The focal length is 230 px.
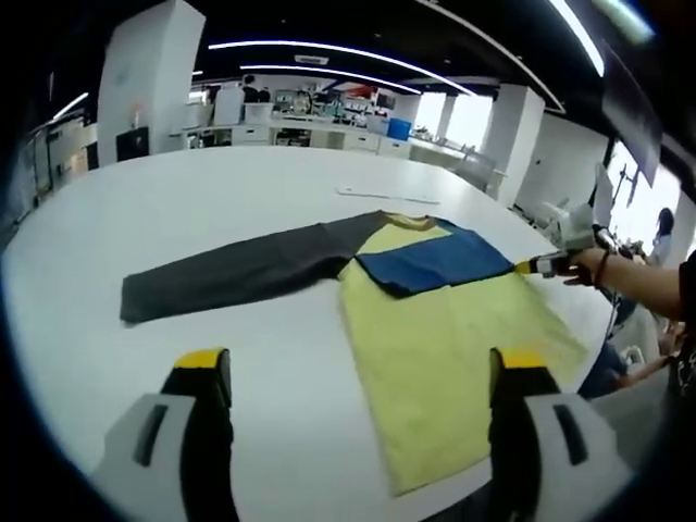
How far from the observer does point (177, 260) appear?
0.805 ft

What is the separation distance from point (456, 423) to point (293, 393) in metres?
0.145

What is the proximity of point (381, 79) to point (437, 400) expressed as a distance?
298.13 inches

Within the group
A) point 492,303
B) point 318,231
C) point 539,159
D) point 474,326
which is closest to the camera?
point 474,326

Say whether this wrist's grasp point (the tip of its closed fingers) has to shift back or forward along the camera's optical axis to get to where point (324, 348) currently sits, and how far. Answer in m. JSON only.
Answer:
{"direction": "forward", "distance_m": 0.076}

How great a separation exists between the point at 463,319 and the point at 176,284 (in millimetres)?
359

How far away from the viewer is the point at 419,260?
0.343 m

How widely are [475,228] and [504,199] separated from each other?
4.322m

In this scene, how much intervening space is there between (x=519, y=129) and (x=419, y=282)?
4.549 m

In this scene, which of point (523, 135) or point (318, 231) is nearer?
point (318, 231)

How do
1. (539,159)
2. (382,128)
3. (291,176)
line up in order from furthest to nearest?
1. (539,159)
2. (382,128)
3. (291,176)

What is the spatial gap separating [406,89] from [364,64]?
64.39 inches

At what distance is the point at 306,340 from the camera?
0.203 meters

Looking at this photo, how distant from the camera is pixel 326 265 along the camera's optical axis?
294 millimetres

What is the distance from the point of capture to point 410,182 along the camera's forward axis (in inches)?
29.34

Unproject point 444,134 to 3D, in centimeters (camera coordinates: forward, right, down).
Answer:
(562.5, 248.9, -351.1)

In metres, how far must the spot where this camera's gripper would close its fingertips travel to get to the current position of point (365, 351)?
0.091

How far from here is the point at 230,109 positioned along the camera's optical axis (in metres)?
1.624

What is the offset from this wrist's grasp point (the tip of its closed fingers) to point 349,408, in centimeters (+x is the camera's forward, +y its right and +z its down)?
(3.2, -0.4, 7.3)

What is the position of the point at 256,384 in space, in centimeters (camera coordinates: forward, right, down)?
(15.5, -8.5, 10.7)

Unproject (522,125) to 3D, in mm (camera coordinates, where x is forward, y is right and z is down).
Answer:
(2896, 3038, -2406)

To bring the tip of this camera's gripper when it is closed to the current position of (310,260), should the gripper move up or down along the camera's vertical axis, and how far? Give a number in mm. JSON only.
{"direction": "up", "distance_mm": 45}

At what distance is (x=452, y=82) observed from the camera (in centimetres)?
411.5

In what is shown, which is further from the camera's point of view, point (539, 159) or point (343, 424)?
point (539, 159)

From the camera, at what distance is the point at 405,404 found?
0.165m

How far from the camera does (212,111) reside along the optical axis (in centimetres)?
163.1

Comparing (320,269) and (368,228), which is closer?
(320,269)
